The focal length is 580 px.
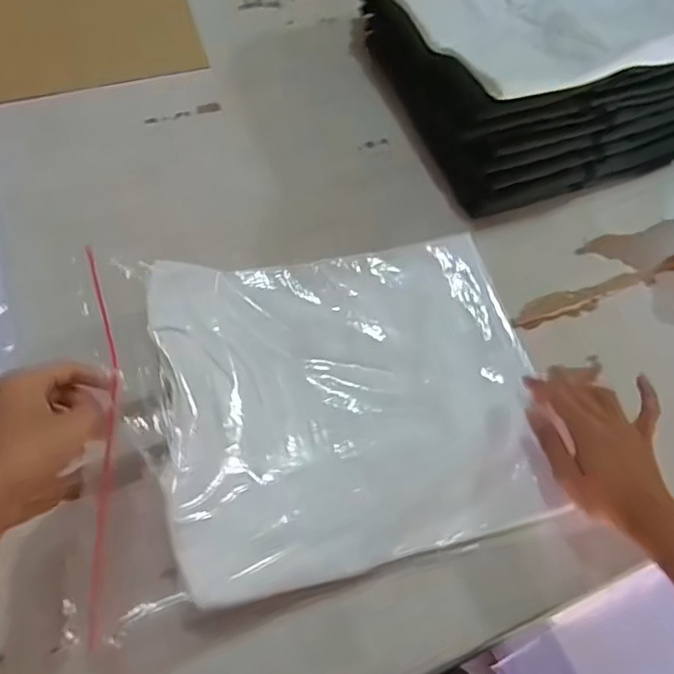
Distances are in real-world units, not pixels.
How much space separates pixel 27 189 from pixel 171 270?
176 millimetres

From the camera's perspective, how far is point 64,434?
339 millimetres

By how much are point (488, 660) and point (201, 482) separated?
1.631ft

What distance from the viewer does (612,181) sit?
62.7 centimetres

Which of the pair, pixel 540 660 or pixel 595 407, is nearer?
pixel 595 407

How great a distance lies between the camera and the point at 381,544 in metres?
0.45

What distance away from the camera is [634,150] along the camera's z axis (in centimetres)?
63.5

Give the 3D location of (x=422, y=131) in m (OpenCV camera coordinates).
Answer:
(0.095, -0.230, 0.643)

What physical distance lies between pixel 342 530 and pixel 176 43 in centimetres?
69.3

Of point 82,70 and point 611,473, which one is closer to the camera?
point 611,473

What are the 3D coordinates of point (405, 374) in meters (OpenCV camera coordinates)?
(0.058, 0.032, 0.498)

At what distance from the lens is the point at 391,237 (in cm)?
59.0

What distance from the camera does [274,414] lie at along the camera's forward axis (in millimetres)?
471

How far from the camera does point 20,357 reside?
48.9 centimetres

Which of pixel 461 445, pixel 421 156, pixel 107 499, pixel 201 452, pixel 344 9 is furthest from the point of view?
pixel 344 9

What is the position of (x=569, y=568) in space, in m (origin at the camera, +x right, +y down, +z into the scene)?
(0.174, 0.173, 0.444)

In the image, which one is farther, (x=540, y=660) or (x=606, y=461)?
(x=540, y=660)

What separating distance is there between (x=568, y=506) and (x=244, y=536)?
244 mm

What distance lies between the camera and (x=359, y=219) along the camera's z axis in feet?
1.99

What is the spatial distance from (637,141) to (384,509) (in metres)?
0.48

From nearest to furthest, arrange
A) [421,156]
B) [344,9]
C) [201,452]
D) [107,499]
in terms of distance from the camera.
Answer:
[107,499], [201,452], [421,156], [344,9]

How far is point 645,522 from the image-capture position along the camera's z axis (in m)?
0.40

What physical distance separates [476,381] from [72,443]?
31.9 centimetres
